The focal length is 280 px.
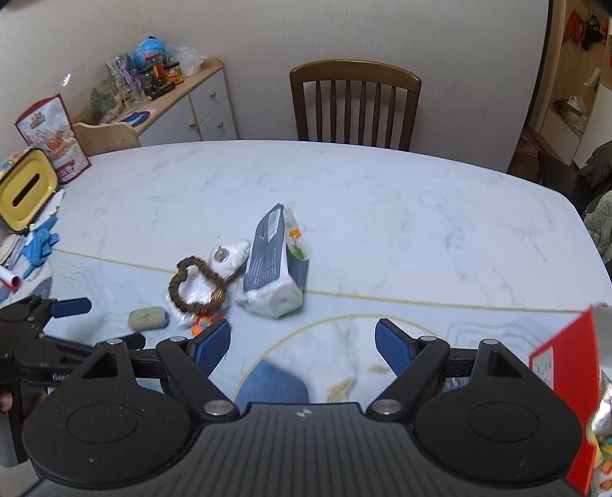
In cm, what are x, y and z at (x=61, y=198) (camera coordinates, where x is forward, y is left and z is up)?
(48.3, 56.7, 13.3)

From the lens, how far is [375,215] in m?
0.373

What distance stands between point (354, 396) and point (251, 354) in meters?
0.107

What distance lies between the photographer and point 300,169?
0.446m

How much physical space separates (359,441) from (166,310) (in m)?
0.308

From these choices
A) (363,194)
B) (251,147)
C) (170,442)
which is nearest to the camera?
(170,442)

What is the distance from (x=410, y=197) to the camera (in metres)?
0.391

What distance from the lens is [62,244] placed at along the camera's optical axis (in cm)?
39.1

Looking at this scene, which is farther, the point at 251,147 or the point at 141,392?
the point at 251,147

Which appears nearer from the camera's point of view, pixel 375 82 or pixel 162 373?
pixel 162 373

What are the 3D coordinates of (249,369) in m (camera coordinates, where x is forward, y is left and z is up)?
(0.258, 0.052, -0.110)

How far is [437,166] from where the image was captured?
43.8 cm

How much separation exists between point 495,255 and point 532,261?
0.222ft

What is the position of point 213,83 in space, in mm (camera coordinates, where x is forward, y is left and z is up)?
(896, 335, 645)

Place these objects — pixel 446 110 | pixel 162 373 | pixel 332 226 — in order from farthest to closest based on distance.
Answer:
1. pixel 446 110
2. pixel 332 226
3. pixel 162 373

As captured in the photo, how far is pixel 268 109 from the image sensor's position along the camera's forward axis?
1083mm

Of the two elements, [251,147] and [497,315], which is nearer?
[497,315]

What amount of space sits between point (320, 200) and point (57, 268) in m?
0.456

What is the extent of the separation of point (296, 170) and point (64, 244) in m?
0.444

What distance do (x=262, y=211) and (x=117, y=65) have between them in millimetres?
918

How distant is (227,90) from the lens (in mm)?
1011

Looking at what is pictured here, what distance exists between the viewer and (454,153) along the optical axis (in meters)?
1.082

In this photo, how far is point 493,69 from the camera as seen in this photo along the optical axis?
73.6 cm
